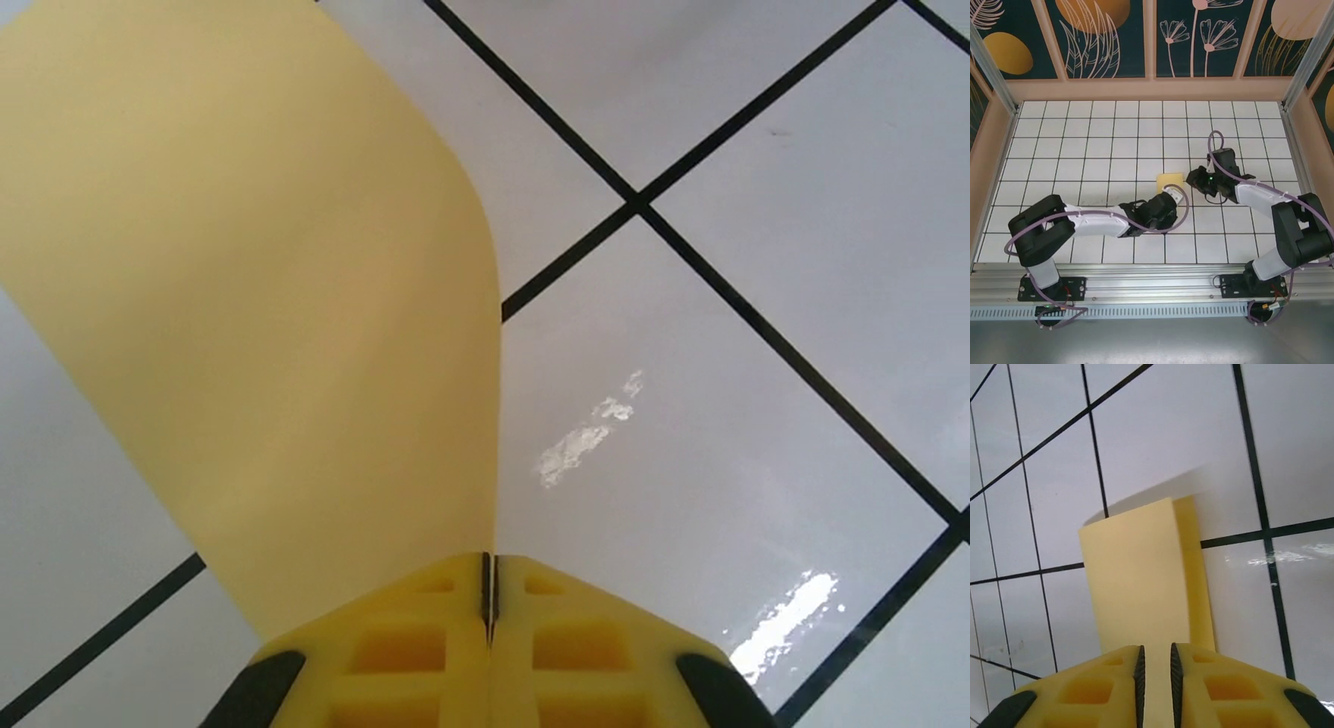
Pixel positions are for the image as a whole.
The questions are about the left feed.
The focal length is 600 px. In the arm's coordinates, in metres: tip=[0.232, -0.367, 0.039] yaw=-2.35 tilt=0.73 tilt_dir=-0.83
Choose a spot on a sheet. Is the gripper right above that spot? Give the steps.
Sheet: pixel (260, 304)
Where the gripper would land: (482, 573)
Offset right in the picture ≈ -0.052 m
Offset up in the picture ≈ 0.058 m
Picture right, in the arm's axes = (cos(yaw), sin(yaw)) = (cos(-2.35), sin(-2.35)) = (-0.703, -0.711)
Picture up, in the arm's axes = (-sin(yaw), cos(yaw)) = (0.711, -0.703)
Move = offset right × picture right + offset up × picture up = -0.052 × (-0.703, -0.711) + 0.058 × (0.711, -0.703) = (0.078, -0.004) m
New position = tip + move = (0.232, -0.367) + (0.078, -0.004) = (0.310, -0.371) m
Distance to move = √(0.078² + (-0.004)²) = 0.078 m
Lined up (within 0.02 m)? 0.078 ≥ 0.02, so no
